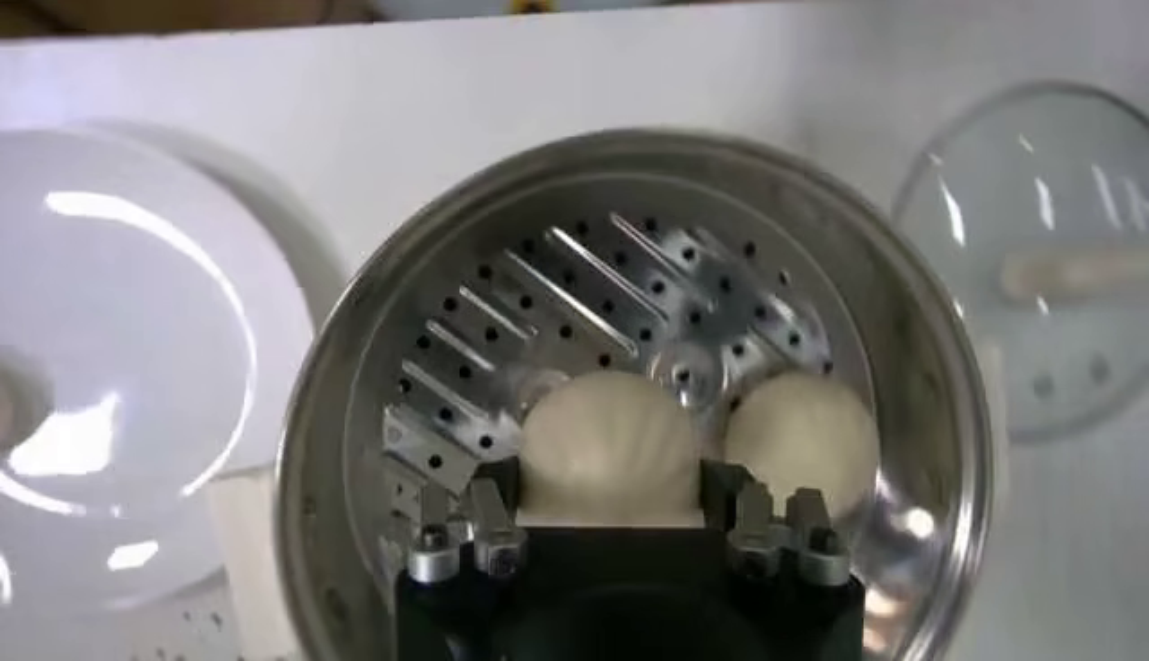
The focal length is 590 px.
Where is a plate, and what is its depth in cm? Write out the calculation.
Pixel: (157, 329)
Edges: (156, 153), (156, 597)
Size in pixels = 597 - 153 = 444 px
Actual size ≈ 30.8 cm
Depth = focal length · actual size / size in pixels = 590 · 30.8 / 444 = 40.9 cm
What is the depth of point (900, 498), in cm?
29.9
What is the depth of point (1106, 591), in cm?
52.8
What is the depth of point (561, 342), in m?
0.30
